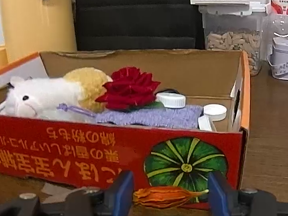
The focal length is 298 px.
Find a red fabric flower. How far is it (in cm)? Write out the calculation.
Position in the image: (130, 91)
Edges: (106, 82), (155, 100)
Apparent size = sqrt((155 - 106)^2 + (100 - 82)^2) = 52 px
Real size ≈ 5.0 cm
Distance = focal length * real size / apparent size = 298 * 5.0 / 52 = 28.7 cm
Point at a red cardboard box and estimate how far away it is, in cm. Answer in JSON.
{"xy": [50, 158], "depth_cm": 22.9}
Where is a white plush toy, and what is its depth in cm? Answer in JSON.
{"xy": [39, 99], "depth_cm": 27.4}
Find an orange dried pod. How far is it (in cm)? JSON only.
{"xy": [167, 196], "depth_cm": 16.4}
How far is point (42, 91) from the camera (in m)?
0.280
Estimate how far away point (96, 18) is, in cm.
57.7
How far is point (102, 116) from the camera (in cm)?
25.2
